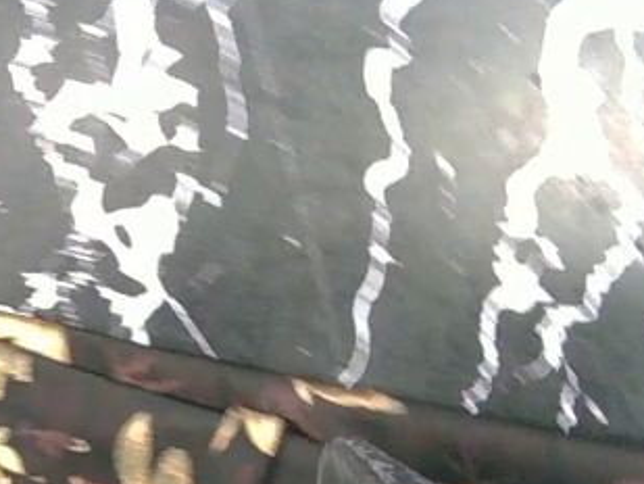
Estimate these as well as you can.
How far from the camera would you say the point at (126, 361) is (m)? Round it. 0.22
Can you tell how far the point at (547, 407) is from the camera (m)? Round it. 0.20
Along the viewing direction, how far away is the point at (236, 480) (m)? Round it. 0.20
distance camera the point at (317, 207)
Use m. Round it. 0.21
